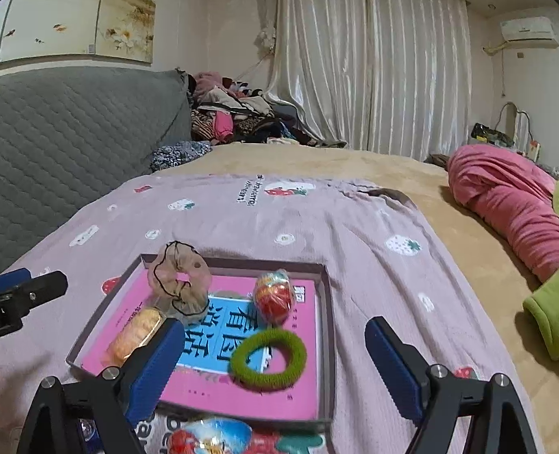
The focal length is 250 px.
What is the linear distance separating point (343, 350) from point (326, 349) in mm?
21

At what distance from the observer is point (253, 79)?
225.9 centimetres

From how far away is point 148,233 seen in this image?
475mm

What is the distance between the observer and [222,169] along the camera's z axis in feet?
3.25

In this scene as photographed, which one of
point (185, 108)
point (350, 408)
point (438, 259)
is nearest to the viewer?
point (350, 408)

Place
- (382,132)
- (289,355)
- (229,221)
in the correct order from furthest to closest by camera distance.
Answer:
(382,132) > (229,221) > (289,355)

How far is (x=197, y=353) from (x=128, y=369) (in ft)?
0.69

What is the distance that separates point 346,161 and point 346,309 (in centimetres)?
94.5

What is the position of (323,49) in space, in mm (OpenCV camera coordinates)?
(433, -1764, 1978)

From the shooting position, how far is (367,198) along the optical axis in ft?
2.10

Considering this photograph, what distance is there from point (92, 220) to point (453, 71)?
3.27 metres

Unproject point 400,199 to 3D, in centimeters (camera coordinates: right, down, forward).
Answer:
(33.0, -8.0, 62.5)

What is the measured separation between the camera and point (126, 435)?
38 mm

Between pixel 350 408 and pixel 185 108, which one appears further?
pixel 185 108

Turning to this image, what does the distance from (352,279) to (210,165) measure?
0.90m

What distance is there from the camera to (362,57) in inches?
77.61

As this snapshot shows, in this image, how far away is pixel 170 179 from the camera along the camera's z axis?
2.688 feet

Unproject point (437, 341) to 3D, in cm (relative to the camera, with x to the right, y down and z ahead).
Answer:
(20.0, 13.7, 24.3)

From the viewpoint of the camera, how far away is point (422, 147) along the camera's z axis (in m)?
2.33

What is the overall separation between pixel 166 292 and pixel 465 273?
1.660 feet

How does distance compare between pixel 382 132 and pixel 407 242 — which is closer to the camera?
pixel 407 242

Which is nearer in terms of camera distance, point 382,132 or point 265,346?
point 265,346

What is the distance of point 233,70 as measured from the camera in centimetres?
221.7
